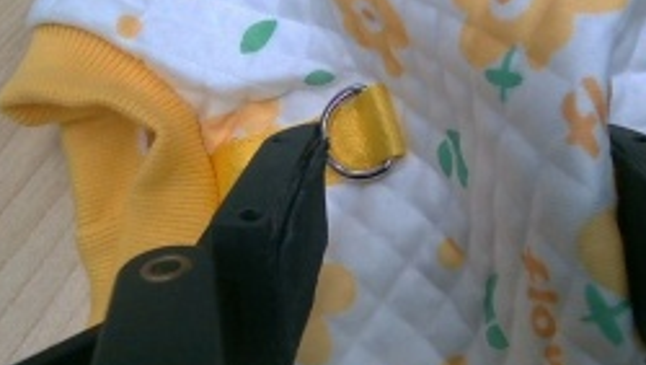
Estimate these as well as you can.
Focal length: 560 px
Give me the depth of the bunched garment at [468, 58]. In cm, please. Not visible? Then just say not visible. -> 9.1
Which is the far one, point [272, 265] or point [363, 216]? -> point [363, 216]
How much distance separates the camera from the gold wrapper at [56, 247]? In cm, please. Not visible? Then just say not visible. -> not visible
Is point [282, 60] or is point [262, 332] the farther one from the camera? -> point [282, 60]
